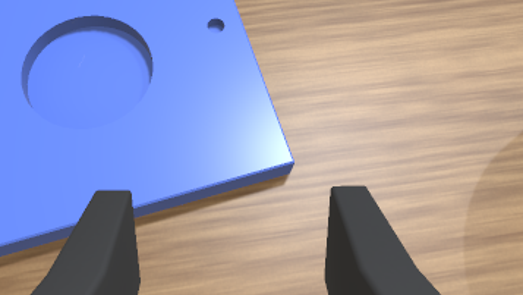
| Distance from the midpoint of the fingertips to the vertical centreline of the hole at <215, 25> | 68 millimetres |
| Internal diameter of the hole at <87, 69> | 37 millimetres |
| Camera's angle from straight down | 22 deg |
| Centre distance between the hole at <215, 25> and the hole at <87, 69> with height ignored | 39 millimetres |
